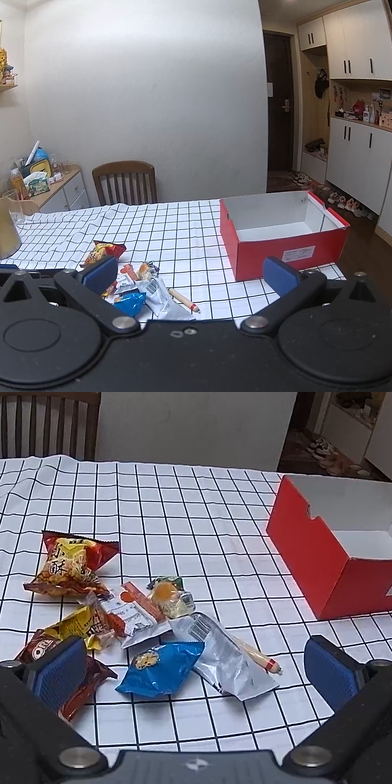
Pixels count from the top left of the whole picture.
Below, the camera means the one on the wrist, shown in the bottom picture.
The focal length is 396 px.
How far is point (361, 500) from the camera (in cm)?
66.8
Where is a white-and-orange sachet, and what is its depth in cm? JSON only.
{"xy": [137, 615], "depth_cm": 43.2}
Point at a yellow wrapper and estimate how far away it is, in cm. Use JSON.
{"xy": [77, 625], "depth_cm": 40.5}
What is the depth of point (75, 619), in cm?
40.6
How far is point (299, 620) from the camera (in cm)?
50.5
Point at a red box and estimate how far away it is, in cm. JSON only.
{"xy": [374, 586], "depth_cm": 48.7}
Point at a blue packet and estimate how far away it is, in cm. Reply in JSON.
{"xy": [161, 665], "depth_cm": 36.7}
